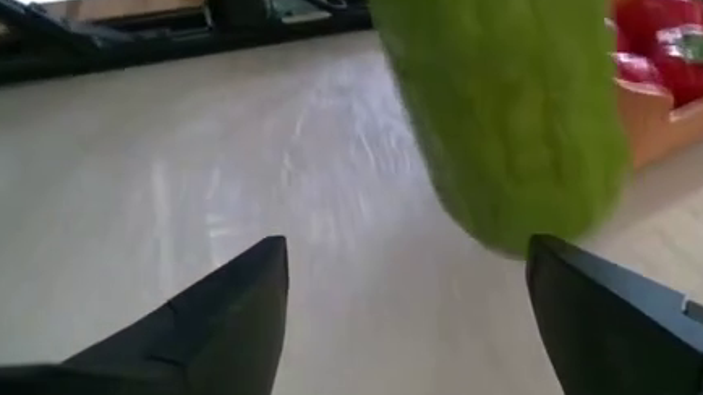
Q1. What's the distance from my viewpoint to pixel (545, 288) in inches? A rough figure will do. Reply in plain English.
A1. The distance from the camera to pixel (545, 288) is 4 inches.

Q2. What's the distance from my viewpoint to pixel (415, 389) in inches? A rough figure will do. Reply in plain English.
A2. The distance from the camera to pixel (415, 389) is 10 inches.

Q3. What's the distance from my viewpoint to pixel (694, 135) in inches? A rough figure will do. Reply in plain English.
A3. The distance from the camera to pixel (694, 135) is 14 inches.

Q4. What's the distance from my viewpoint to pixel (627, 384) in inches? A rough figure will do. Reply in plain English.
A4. The distance from the camera to pixel (627, 384) is 3 inches.

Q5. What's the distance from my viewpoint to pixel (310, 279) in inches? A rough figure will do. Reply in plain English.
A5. The distance from the camera to pixel (310, 279) is 12 inches.

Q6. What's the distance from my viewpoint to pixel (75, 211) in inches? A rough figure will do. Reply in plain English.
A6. The distance from the camera to pixel (75, 211) is 13 inches.

